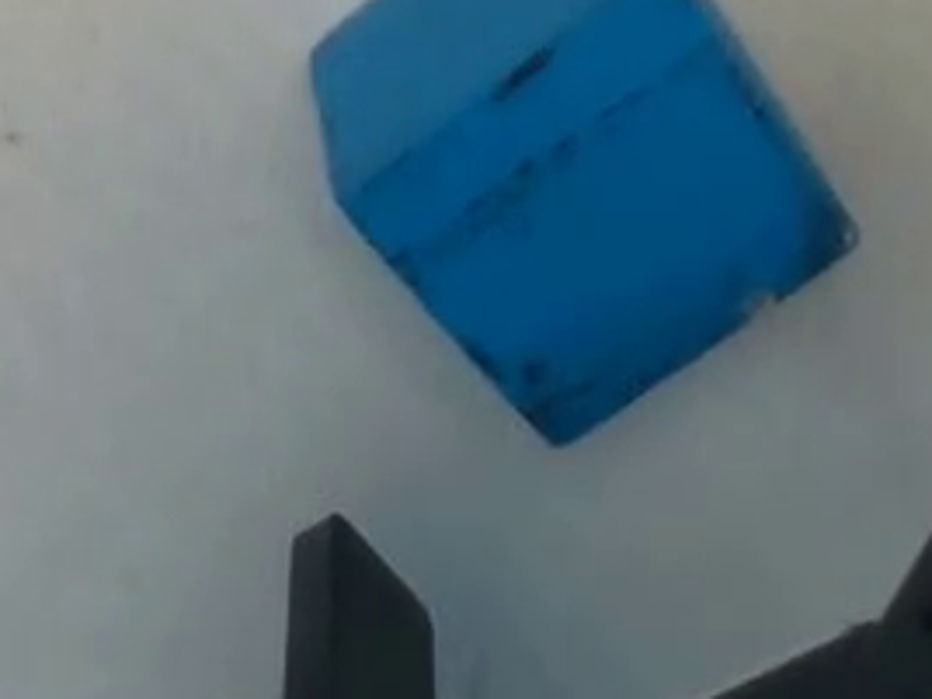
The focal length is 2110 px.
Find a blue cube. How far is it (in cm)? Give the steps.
Location: (561, 151)
Edge pixels: (395, 265), (732, 31)
Apparent size = √((732 − 395)² + (265 − 31)²) = 410 px
Actual size ≈ 4.9 cm
Depth = focal length × actual size / apparent size = 2110 × 4.9 / 410 = 25.2 cm
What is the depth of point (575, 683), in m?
0.38
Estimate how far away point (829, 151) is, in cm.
31.9
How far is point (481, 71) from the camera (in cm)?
25.9
